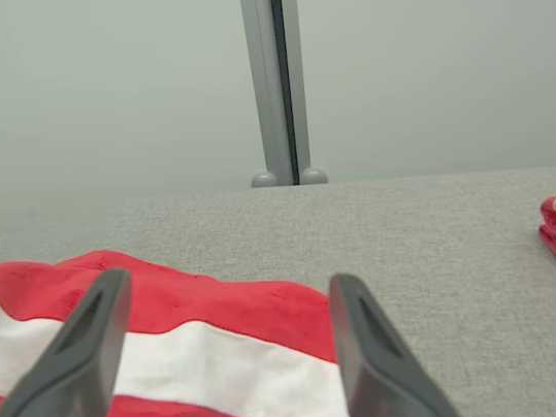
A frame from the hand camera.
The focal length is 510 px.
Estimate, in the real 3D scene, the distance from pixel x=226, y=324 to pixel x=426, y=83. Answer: around 0.522 m
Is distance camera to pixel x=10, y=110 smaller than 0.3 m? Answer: no
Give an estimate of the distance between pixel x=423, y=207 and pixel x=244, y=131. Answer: around 0.389 m
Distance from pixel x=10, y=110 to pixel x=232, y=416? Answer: around 0.699 m
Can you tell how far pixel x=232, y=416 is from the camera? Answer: around 0.198 m
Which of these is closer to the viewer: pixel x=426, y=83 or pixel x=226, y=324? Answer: pixel x=226, y=324
